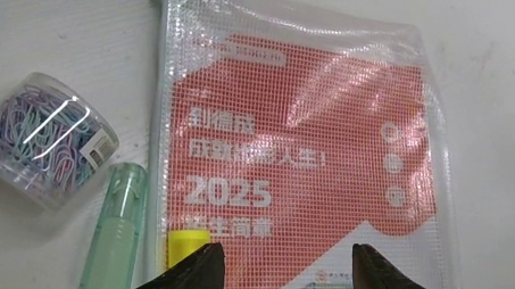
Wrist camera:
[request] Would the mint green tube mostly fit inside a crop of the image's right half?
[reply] no
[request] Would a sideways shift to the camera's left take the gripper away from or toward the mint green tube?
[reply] toward
